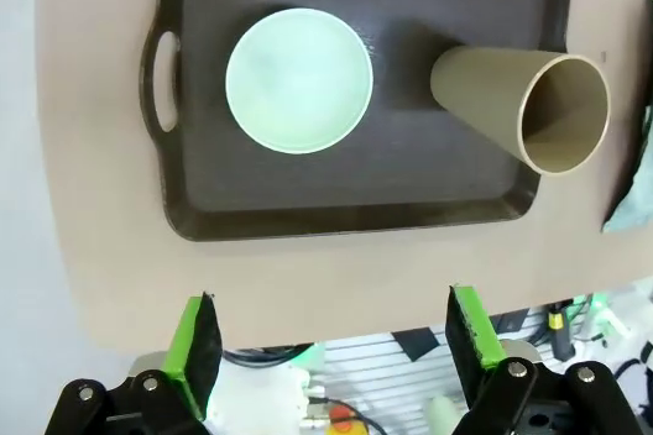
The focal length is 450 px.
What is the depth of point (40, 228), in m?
1.115
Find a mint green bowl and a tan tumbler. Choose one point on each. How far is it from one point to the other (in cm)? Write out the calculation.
Mint green bowl: pixel (301, 74), depth ≈ 36.8 cm
Tan tumbler: pixel (510, 89), depth ≈ 28.9 cm
Gap across the image ≈ 15.5 cm
Depth gap = 36.8 - 28.9 = 7.9 cm
Straight-line distance = sqrt(gap across the image^2 + depth gap^2) = sqrt(15.5^2 + 7.9^2) = 17.4 cm
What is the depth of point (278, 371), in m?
0.624
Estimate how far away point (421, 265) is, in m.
0.509
